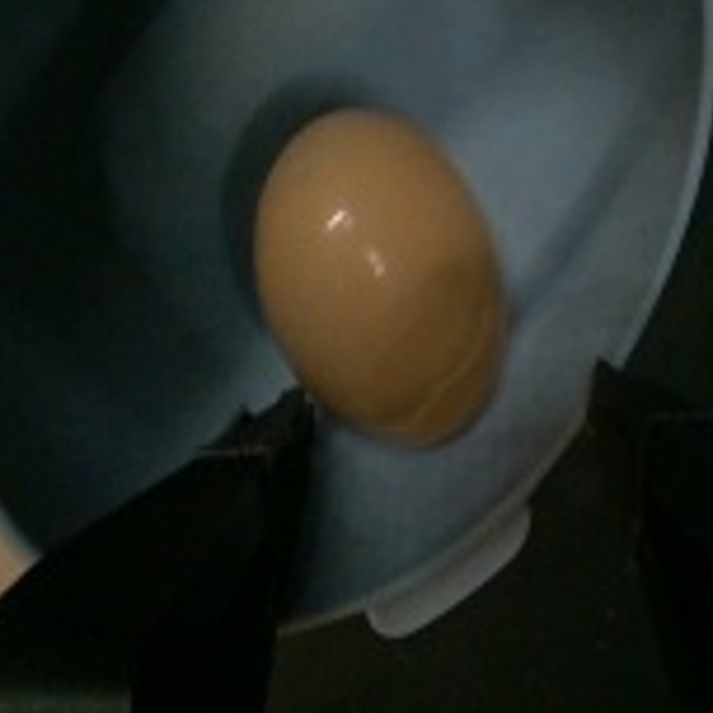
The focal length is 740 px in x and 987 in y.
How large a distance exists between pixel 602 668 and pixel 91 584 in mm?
167

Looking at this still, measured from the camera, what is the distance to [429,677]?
0.207 m

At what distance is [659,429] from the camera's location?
112 millimetres

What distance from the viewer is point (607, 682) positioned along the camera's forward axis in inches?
8.30

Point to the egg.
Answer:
[382,279]

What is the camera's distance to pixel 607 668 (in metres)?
0.210

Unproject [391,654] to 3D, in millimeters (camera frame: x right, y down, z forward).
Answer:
(10, 61, 204)

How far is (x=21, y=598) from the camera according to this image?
84 mm

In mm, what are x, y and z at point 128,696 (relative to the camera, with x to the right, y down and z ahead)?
(-22, 25, 73)

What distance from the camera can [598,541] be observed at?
200 millimetres

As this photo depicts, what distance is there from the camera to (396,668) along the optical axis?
0.205 metres

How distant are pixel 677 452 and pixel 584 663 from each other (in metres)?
0.119

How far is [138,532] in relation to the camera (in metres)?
0.096
